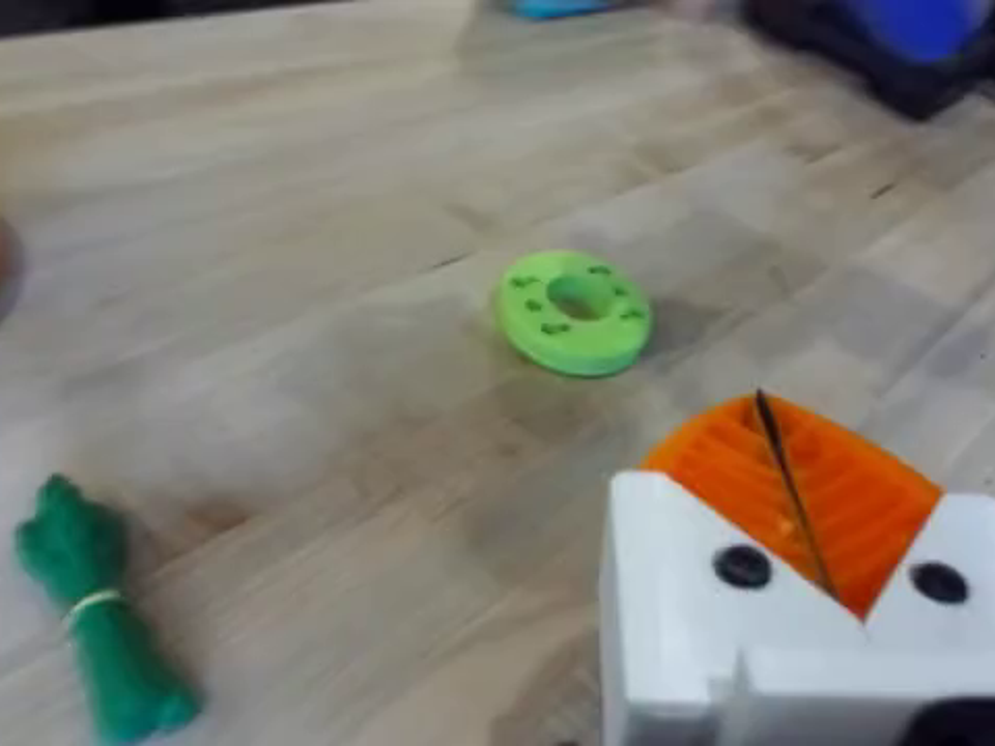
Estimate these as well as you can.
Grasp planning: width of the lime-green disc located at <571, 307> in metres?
0.09 m
